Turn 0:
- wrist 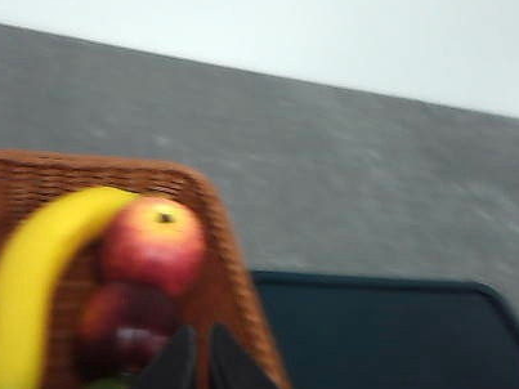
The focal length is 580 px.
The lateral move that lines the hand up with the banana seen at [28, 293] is 10.4 cm to the left.
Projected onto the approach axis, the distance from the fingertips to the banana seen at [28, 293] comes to 20.0 cm.
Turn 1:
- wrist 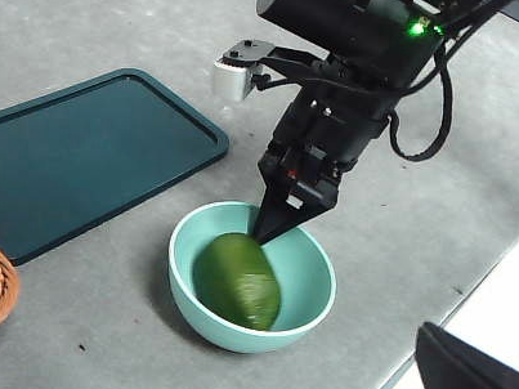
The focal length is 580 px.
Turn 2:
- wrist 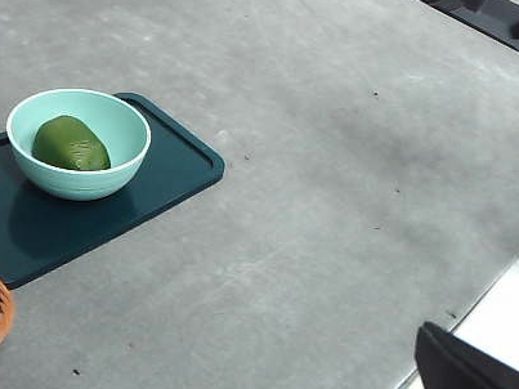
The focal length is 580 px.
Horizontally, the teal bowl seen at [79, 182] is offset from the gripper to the left.
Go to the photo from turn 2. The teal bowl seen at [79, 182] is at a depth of 48.5 cm.
